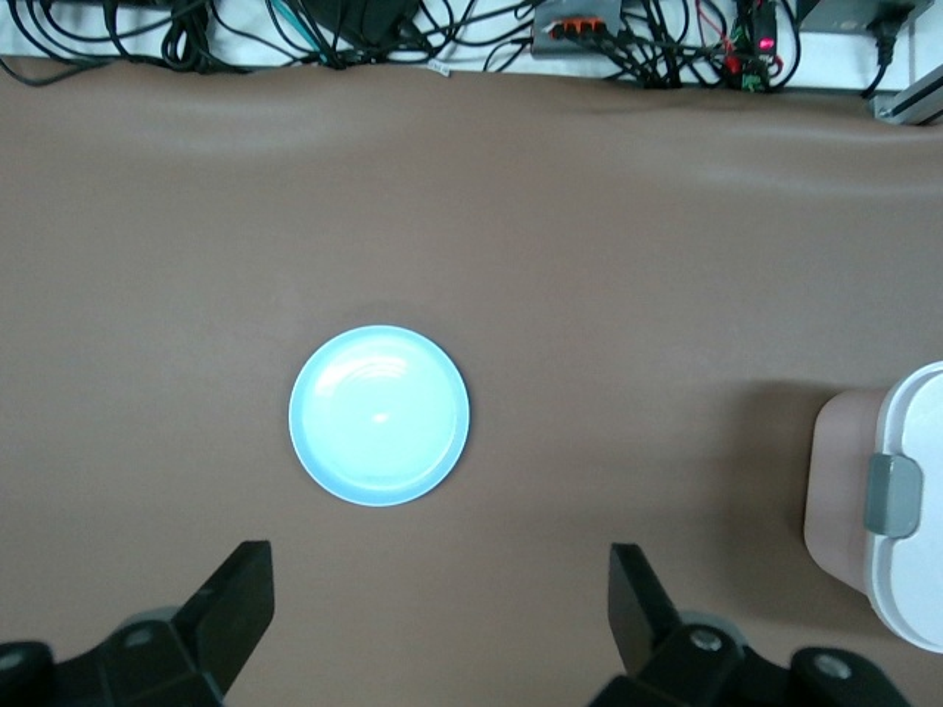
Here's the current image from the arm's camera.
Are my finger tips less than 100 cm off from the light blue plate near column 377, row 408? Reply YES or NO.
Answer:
YES.
